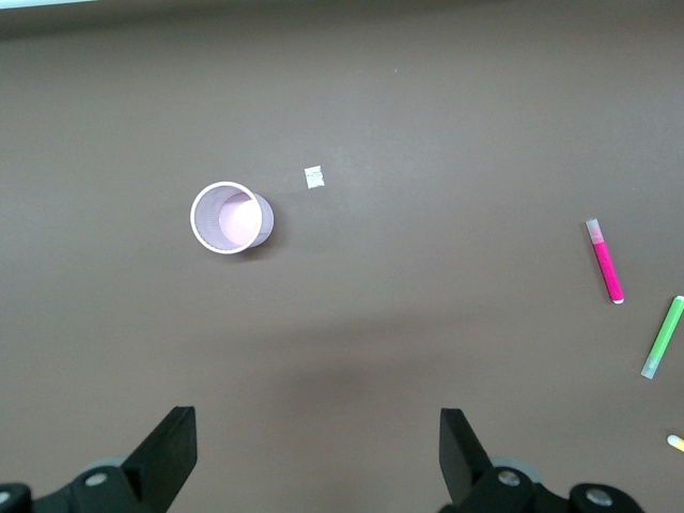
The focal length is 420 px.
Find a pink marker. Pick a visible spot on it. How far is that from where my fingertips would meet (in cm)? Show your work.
Where the fingertips would meet: pixel (319, 417), depth ≈ 16.4 cm
Pink marker: pixel (602, 251), depth ≈ 60.5 cm
Ahead = object depth - fingertip depth = 60.5 - 16.4 = 44.1 cm
Right of the fingertips ≈ 38.8 cm
Down from the fingertips ≈ -7.6 cm
Total distance = sqrt(ahead^2 + right^2 + down^2) = sqrt(44.1^2 + 38.8^2 + (-7.6)^2) = 59.2 cm
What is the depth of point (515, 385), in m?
0.63
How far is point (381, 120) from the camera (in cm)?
60.1
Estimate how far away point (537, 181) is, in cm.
60.4
